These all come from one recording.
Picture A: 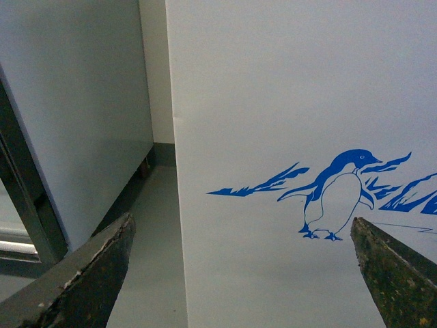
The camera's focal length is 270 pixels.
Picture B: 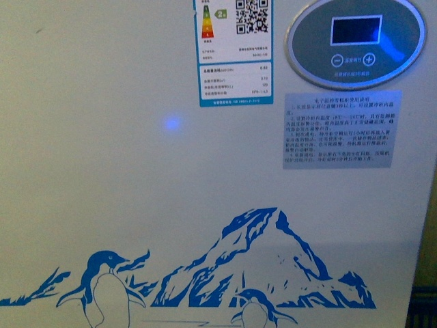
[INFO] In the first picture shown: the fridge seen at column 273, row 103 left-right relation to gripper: right
